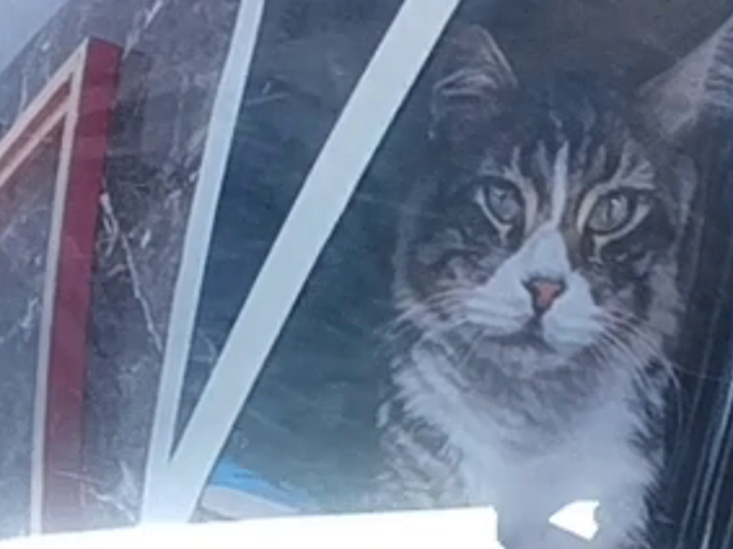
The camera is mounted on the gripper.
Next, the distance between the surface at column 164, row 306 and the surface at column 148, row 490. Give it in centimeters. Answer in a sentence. The vector from the surface at column 164, row 306 to the surface at column 148, row 490 has a length of 7.4 centimeters.
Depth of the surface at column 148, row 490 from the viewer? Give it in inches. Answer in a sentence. The surface at column 148, row 490 lies at roughly 13.2 inches from the camera.
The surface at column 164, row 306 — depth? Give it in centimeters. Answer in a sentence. Looking through the camera, the surface at column 164, row 306 is about 35.5 centimeters away.
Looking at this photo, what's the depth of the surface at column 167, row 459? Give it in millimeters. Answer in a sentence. In camera coordinates, the surface at column 167, row 459 has a depth of 328 millimeters.
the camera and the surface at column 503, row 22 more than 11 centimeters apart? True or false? true
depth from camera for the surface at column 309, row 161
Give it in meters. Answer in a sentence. The surface at column 309, row 161 sits 0.296 meters from the camera.
